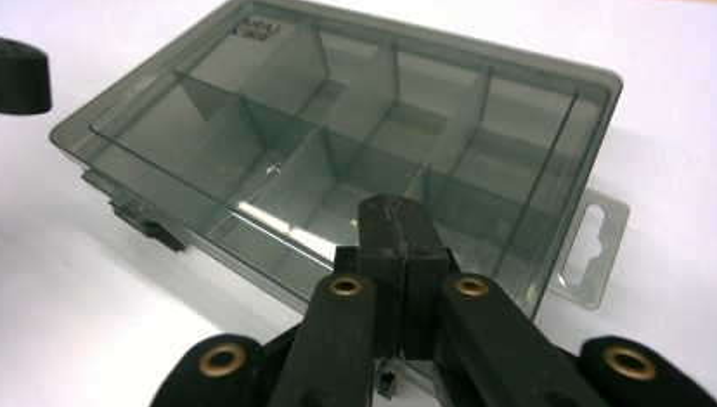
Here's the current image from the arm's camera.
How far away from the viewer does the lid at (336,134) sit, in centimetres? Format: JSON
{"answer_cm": 15.5}

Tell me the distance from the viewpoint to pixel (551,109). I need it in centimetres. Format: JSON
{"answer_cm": 16.6}

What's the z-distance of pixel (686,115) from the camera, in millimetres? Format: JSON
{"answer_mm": 184}

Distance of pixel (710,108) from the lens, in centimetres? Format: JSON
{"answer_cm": 18.4}

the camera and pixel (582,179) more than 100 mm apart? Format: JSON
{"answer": true}

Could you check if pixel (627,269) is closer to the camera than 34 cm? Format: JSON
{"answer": true}

